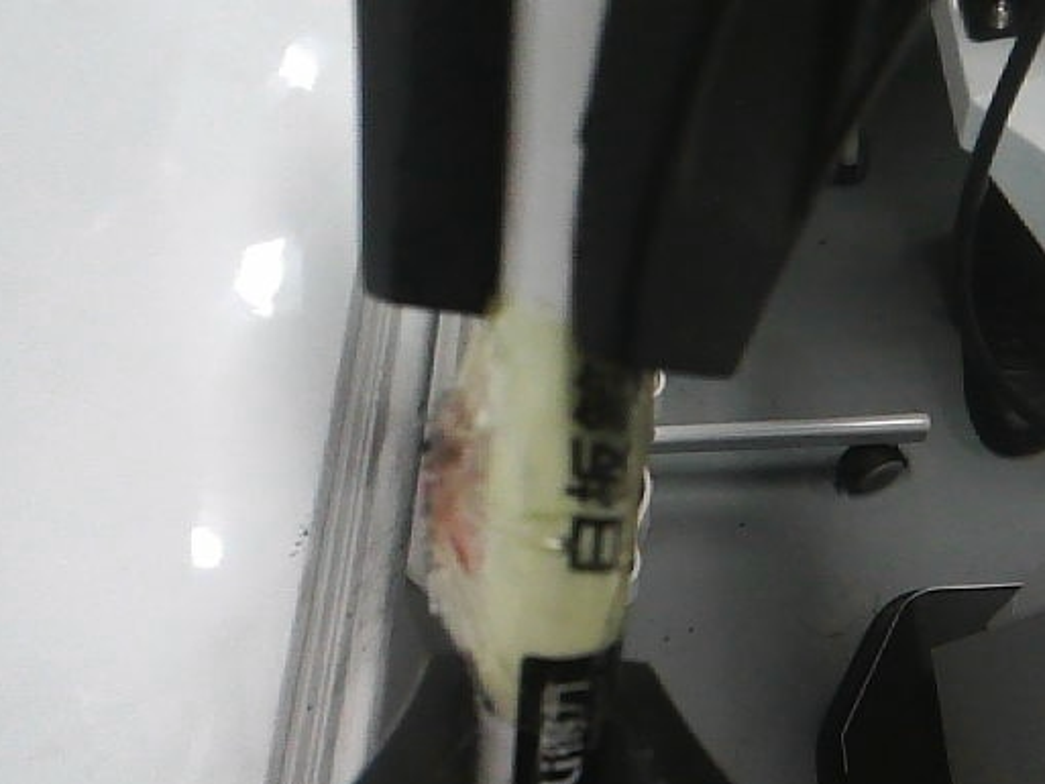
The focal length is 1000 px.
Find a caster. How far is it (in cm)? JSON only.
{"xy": [876, 465], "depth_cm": 109.8}
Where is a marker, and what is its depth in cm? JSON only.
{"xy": [553, 693], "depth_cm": 9.5}
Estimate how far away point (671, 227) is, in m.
0.080
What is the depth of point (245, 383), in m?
0.220
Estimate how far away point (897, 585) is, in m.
1.042
